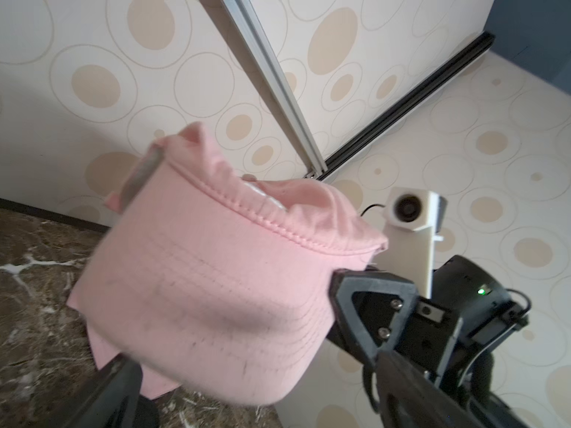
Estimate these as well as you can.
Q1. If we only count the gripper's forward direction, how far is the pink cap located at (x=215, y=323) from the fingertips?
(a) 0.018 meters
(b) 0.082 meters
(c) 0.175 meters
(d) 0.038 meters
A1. a

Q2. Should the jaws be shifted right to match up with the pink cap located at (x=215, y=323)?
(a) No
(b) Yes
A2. a

